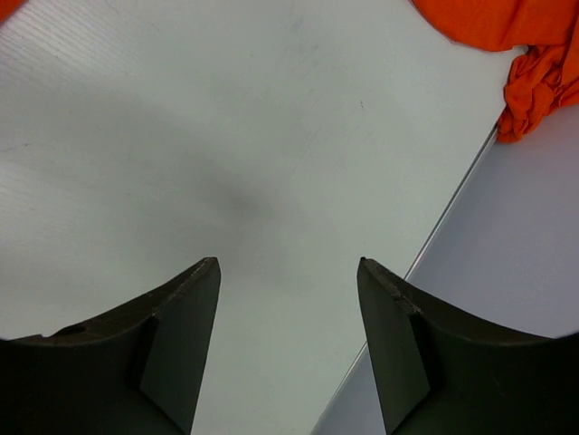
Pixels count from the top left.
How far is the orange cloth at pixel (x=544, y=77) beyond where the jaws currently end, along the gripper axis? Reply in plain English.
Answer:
Only counting the approach direction, the orange cloth at pixel (x=544, y=77) is forward of the fingertip plane by 29.4 centimeters.
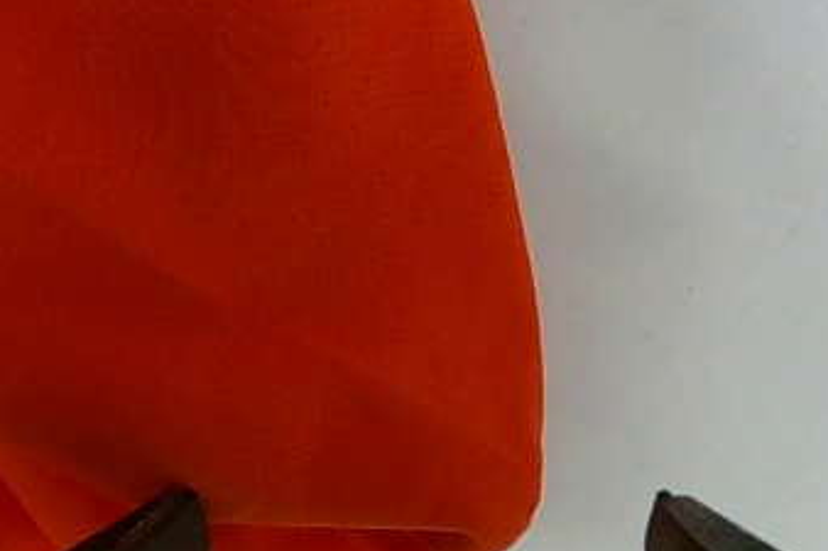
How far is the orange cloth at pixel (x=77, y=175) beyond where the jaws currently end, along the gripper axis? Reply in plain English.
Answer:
Only counting the approach direction, the orange cloth at pixel (x=77, y=175) is forward of the fingertip plane by 3.1 centimeters.
